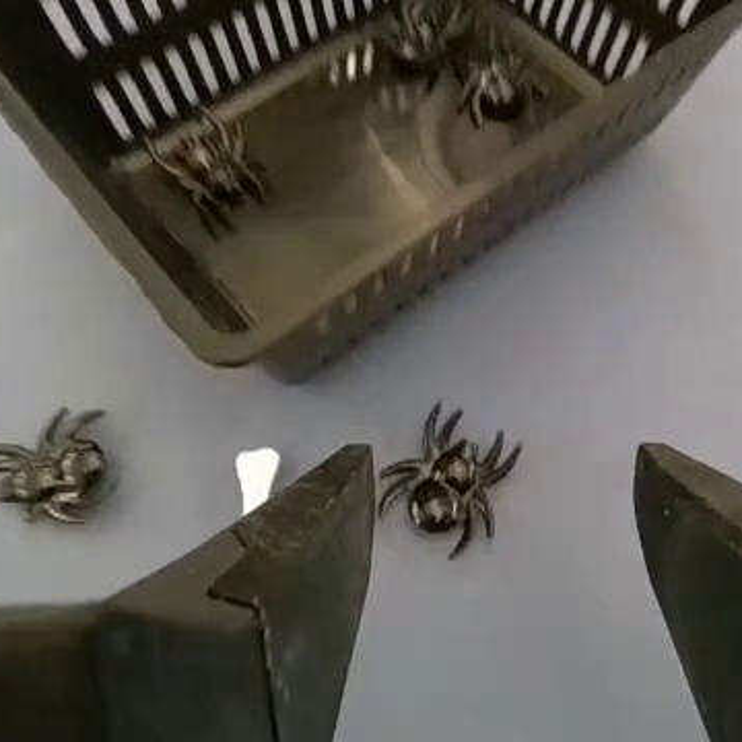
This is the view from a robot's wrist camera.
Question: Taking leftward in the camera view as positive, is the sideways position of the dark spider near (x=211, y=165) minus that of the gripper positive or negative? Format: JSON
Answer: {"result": "positive"}

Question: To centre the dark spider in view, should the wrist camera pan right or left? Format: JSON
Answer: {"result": "left"}

